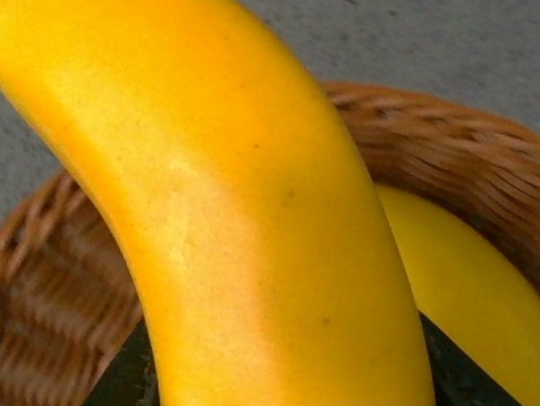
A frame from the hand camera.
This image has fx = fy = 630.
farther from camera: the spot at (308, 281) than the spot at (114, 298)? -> no
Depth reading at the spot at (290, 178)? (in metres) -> 0.073
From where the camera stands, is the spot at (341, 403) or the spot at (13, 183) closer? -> spot at (341, 403)
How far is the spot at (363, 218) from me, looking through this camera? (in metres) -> 0.077
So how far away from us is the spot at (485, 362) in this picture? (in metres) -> 0.191
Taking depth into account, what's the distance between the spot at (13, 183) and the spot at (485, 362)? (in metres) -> 0.204
